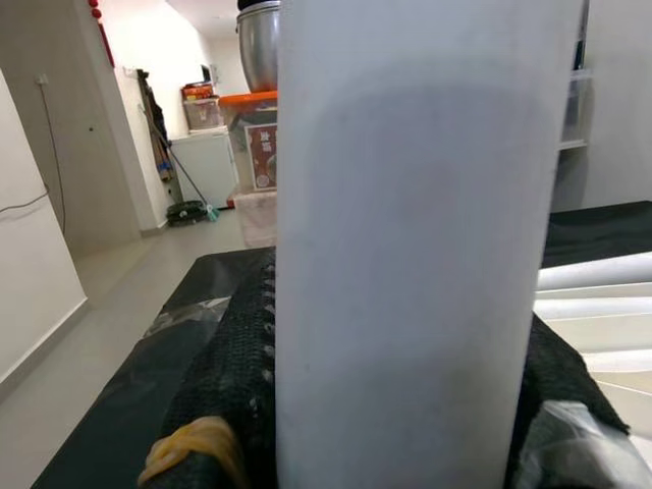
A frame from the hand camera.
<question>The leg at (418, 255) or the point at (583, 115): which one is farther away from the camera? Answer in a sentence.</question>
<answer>Given the leg at (418, 255) and the point at (583, 115), the farther one from the lens is the point at (583, 115).</answer>
